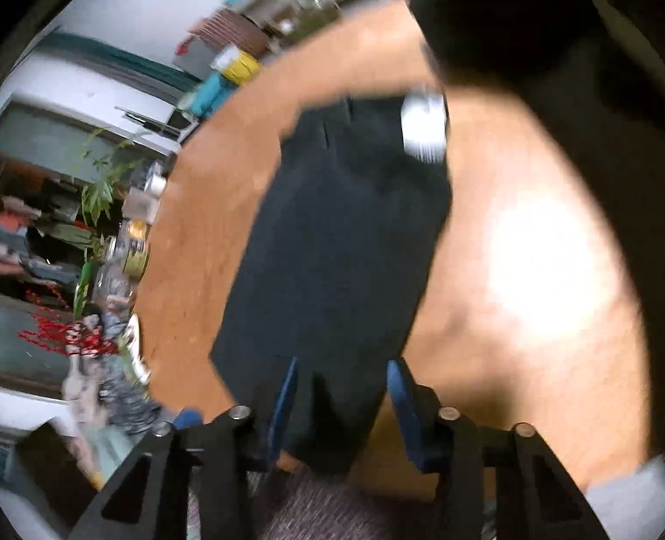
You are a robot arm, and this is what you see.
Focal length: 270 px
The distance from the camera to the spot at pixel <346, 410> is fifteen centimetres.
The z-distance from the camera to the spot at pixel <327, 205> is twenty centimetres.
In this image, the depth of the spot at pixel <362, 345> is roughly sixteen centimetres.
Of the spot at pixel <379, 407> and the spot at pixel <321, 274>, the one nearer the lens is the spot at pixel <379, 407>.
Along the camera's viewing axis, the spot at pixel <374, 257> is seventeen centimetres out.
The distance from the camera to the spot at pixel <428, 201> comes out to sixteen centimetres.
